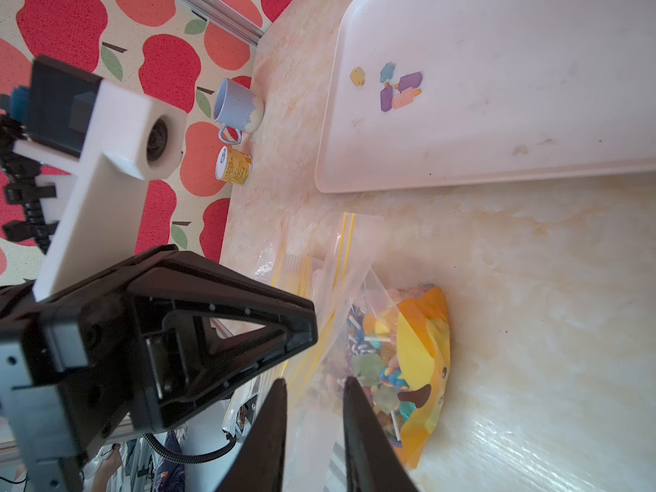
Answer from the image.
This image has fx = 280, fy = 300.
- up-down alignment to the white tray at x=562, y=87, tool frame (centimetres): 9 up
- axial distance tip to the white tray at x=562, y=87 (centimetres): 16
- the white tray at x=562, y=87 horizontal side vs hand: right
